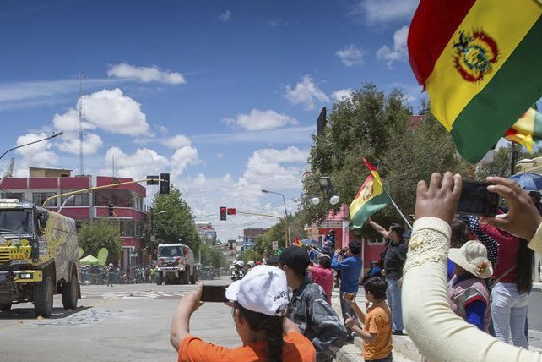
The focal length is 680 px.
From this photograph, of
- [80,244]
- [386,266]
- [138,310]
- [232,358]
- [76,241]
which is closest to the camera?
[232,358]

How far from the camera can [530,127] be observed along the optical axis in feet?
15.2

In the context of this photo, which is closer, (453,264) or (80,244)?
(453,264)

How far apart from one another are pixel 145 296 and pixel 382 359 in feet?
72.7

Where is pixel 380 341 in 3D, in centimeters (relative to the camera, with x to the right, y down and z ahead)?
(100, 147, 615)

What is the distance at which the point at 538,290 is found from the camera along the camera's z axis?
10870 mm

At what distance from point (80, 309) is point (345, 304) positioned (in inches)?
484

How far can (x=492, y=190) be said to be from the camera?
206 cm

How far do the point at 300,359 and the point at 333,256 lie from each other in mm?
17245

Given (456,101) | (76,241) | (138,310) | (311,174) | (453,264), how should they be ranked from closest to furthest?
(456,101), (453,264), (138,310), (76,241), (311,174)

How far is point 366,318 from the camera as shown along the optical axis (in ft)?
20.6

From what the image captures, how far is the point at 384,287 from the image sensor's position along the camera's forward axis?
6121 mm

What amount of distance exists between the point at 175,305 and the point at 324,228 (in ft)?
102

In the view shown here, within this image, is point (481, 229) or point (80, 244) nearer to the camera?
point (481, 229)

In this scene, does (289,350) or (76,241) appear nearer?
(289,350)

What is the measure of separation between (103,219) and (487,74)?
73828 mm

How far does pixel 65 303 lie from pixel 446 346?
69.1 feet

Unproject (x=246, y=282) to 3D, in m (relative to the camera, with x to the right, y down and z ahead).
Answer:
(-0.10, 0.42, 2.84)

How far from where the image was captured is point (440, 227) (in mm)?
1760

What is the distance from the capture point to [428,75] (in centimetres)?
447

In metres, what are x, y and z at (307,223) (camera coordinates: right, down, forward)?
(2.09, 2.42, 38.51)

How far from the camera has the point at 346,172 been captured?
100ft

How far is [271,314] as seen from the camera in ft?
9.16
